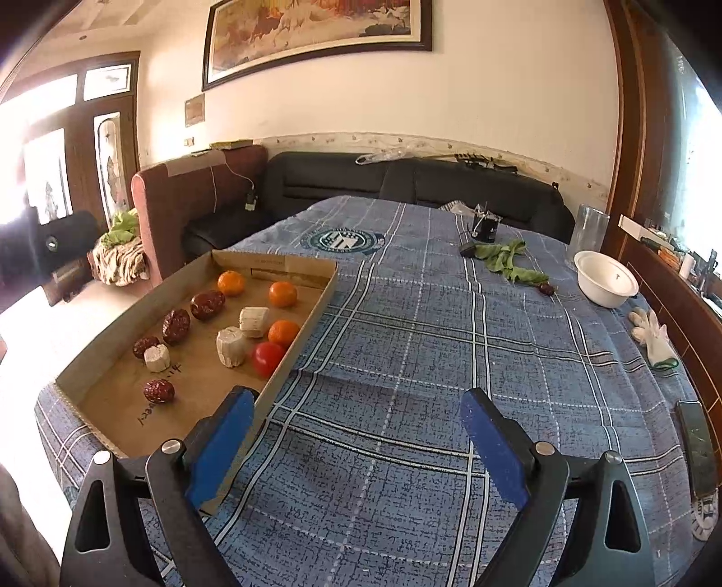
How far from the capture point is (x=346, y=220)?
0.609m

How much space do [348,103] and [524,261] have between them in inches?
61.23

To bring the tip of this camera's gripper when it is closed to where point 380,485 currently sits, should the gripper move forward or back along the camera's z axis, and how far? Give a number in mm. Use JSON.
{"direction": "forward", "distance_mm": 30}

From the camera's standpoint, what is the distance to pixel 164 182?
107.7 cm

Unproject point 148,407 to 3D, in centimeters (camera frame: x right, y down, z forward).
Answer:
(-17.8, 8.2, 17.8)

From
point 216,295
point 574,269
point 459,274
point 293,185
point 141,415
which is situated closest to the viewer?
point 141,415

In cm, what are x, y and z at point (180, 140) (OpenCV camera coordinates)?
(-174.0, -168.7, 193.0)

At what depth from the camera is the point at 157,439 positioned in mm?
157

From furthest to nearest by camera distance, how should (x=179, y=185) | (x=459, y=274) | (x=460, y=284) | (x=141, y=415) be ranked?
1. (x=179, y=185)
2. (x=459, y=274)
3. (x=460, y=284)
4. (x=141, y=415)

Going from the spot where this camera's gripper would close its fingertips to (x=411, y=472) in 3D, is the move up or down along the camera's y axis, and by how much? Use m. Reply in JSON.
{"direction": "down", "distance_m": 0.076}

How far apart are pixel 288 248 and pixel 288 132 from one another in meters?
1.661

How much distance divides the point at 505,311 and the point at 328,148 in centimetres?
168.2

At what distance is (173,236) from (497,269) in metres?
1.559

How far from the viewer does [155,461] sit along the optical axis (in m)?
0.055

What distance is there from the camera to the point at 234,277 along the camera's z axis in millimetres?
324

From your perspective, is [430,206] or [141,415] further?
[430,206]

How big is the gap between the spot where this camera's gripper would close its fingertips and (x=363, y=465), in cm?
8.2

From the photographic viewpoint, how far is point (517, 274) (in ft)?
1.291

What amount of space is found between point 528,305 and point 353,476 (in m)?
0.327

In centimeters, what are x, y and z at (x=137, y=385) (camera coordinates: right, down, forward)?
(-20.6, 6.9, 19.3)

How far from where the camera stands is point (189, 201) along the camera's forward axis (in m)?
1.269

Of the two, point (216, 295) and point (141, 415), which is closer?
point (141, 415)

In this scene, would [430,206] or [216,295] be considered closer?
[216,295]

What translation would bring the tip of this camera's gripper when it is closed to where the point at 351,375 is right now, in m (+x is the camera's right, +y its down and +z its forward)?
(-0.006, 0.021, 0.114)

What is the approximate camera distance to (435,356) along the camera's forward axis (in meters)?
0.268

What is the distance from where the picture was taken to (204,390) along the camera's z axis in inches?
8.06

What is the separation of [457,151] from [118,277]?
2441mm
